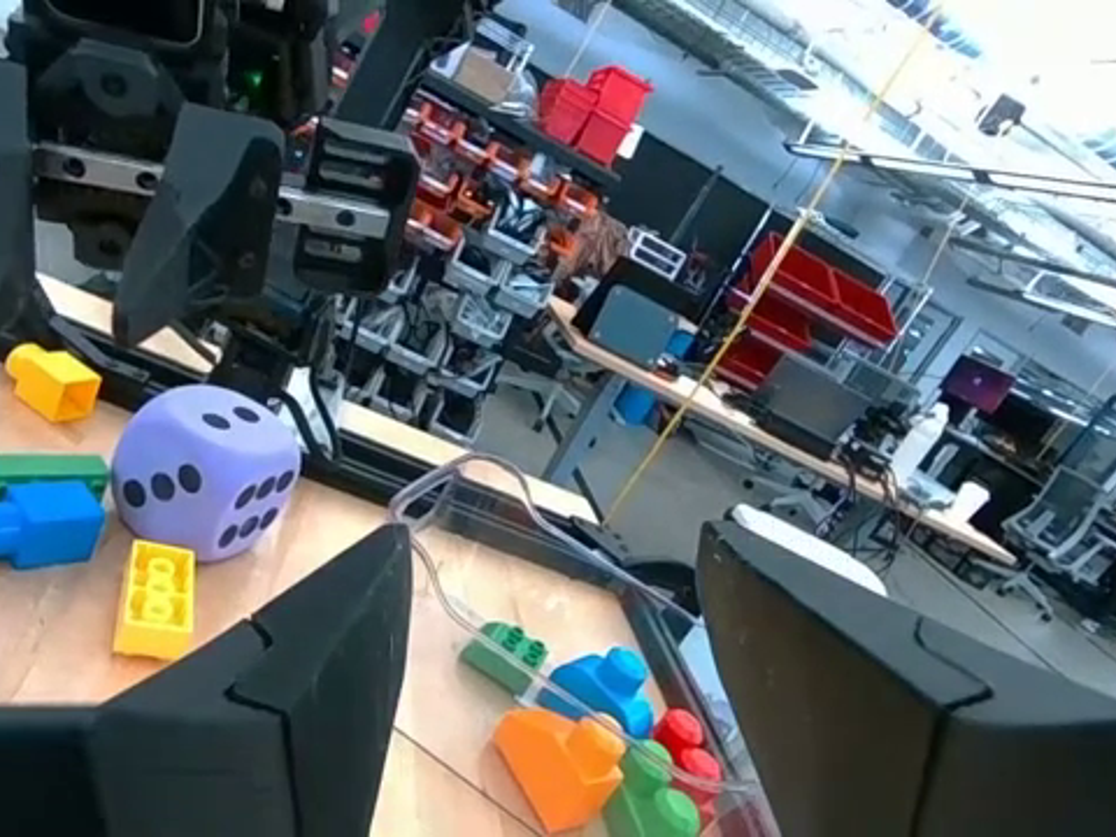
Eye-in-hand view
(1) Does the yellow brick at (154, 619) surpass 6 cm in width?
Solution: No.
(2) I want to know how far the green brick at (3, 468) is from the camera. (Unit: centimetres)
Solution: 38.5 cm.
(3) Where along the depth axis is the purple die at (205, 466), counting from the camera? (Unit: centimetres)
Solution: 41.3 cm.
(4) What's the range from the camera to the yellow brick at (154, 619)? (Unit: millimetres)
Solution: 359 mm.
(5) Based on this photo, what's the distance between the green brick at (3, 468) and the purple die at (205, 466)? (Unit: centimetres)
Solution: 10.0 cm.
